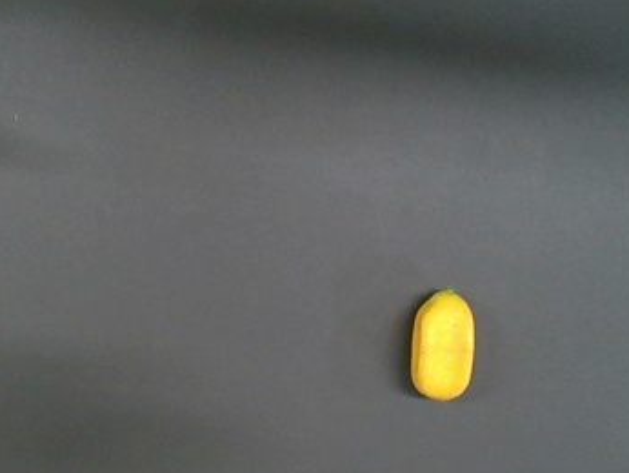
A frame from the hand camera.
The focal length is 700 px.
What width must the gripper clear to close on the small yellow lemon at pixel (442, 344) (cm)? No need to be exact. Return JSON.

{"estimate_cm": 5}

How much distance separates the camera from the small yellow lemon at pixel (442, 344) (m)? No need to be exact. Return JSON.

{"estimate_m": 0.54}

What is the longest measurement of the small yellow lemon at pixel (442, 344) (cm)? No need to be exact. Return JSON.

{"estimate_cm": 9}

